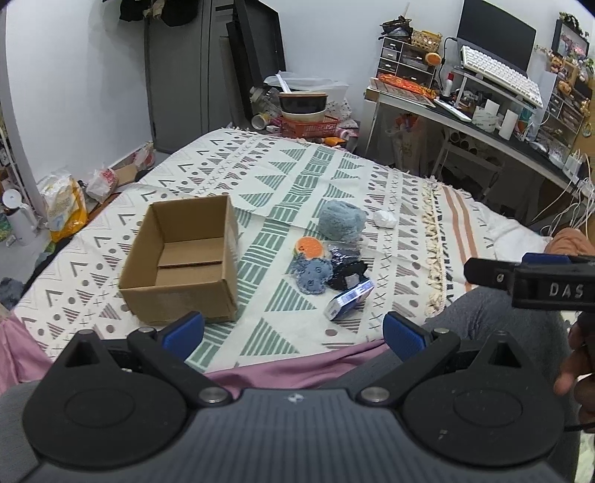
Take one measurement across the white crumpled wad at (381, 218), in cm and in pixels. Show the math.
Actual size ~ 5.6 cm
Edge pixels: (372, 218), (398, 220)
Size in the image = sqrt((398 - 372)**2 + (220 - 218)**2) = 26 px
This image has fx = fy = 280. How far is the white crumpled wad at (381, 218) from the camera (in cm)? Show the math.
Depth = focal length * actual size / size in the image = 280 * 5.6 / 26 = 60.3 cm
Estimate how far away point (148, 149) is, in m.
1.459
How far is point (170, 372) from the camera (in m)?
0.066
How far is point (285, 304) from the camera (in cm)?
41.9
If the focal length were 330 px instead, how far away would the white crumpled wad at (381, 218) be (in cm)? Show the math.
Depth = focal length * actual size / size in the image = 330 * 5.6 / 26 = 71.1 cm
